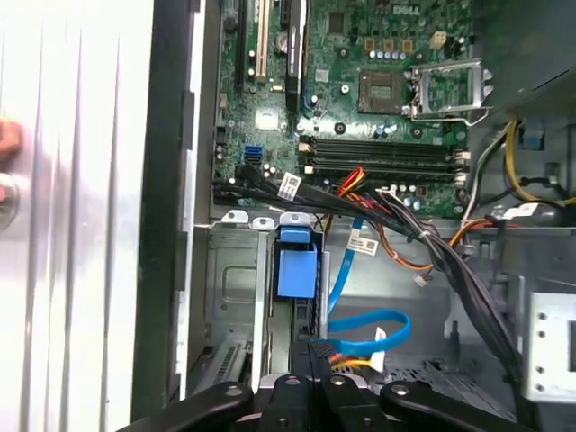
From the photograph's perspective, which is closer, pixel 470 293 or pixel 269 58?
pixel 470 293

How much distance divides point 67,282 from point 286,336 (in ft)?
0.892

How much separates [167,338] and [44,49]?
1.158ft

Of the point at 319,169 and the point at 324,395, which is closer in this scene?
the point at 324,395

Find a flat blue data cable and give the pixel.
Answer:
(393, 337)

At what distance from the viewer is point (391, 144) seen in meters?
0.337

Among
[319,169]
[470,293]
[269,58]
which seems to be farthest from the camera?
[269,58]

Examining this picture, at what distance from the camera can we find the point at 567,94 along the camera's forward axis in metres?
0.271

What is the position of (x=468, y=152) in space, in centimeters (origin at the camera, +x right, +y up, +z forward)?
(16.8, 6.2, 32.7)

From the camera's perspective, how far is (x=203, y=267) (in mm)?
340

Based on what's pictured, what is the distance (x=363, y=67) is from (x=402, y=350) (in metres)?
0.284

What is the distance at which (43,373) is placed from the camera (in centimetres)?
35.9

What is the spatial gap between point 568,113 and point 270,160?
0.884 ft

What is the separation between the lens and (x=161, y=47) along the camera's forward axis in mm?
188

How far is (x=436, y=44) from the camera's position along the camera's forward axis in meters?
0.339

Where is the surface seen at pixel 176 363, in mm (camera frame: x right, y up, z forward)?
(-59, -77, 192)

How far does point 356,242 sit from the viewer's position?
30.3cm

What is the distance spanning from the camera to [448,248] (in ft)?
0.918
